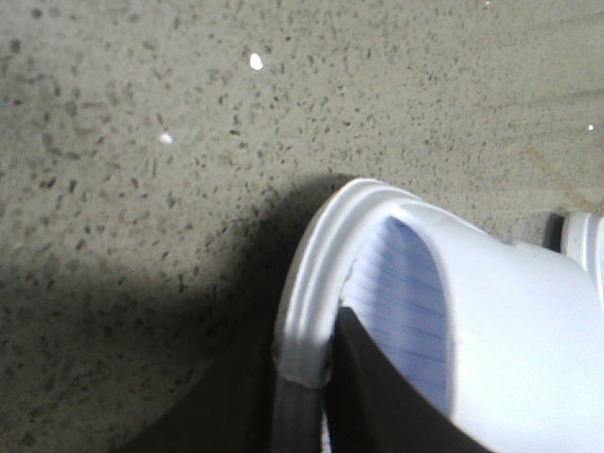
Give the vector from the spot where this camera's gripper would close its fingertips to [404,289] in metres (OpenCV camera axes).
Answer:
(0.031, -0.008, 0.025)

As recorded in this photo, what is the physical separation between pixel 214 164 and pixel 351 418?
0.071 meters

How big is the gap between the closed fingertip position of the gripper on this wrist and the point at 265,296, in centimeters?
2.2

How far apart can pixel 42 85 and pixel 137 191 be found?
0.028m

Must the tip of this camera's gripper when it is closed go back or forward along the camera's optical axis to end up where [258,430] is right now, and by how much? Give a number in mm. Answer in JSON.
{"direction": "back", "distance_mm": 44}

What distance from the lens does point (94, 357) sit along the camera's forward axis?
10.0cm

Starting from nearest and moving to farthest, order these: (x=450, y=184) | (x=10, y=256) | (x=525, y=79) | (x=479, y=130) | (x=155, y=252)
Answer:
(x=10, y=256) → (x=155, y=252) → (x=450, y=184) → (x=479, y=130) → (x=525, y=79)

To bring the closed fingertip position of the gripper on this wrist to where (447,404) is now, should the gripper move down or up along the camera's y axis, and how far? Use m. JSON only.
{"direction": "down", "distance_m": 0.019}

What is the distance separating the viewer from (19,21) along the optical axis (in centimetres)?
9.1

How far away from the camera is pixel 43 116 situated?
0.310ft

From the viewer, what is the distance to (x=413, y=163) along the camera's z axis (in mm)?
191

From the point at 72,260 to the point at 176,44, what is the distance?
0.186 ft

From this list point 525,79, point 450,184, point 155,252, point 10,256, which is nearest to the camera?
point 10,256

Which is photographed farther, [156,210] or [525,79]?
[525,79]

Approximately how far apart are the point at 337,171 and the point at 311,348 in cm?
7.5

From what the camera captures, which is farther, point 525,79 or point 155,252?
point 525,79

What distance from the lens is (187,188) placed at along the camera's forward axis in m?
0.117

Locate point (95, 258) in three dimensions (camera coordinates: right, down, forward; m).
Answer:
(-0.045, 0.011, 0.101)

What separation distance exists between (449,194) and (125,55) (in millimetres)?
152

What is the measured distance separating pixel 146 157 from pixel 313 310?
0.053 metres

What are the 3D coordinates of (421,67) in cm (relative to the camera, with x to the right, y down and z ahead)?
(5.0, -5.9, 19.5)

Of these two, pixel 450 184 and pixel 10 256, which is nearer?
pixel 10 256

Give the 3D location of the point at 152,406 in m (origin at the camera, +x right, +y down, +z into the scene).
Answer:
(-0.035, 0.046, 0.109)

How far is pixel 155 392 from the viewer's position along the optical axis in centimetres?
11.0

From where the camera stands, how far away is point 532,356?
0.480 feet

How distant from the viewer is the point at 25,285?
0.091m

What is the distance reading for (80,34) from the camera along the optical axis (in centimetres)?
10.0
